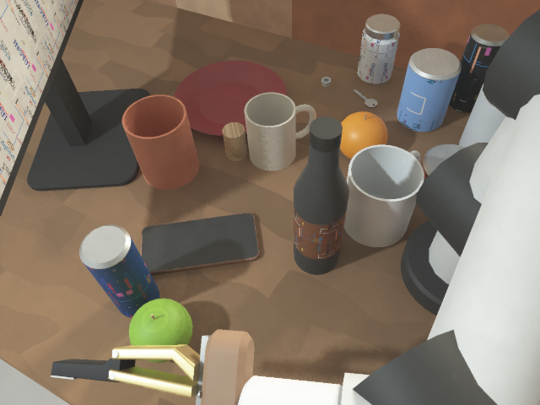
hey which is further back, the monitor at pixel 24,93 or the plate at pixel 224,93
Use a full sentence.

Of the monitor at pixel 24,93 and the plate at pixel 224,93, the more remote from the camera is the plate.

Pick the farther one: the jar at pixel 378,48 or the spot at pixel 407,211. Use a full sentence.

Of the jar at pixel 378,48 and the spot at pixel 407,211, the one with the larger depth is the jar at pixel 378,48.

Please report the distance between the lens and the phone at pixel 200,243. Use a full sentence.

Relative to the camera, the phone at pixel 200,243 sits at a depth of 61.1 cm.

